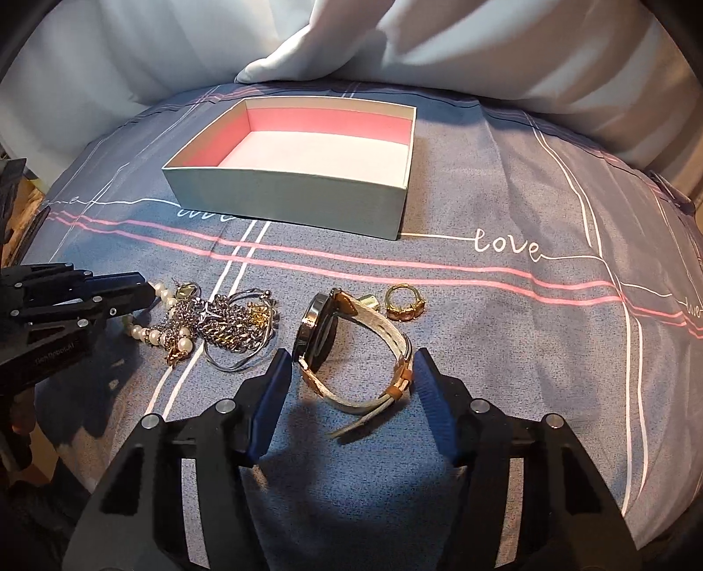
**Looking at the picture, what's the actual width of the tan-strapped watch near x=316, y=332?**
~53 mm

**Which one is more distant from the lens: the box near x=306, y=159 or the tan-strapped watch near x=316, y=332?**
the box

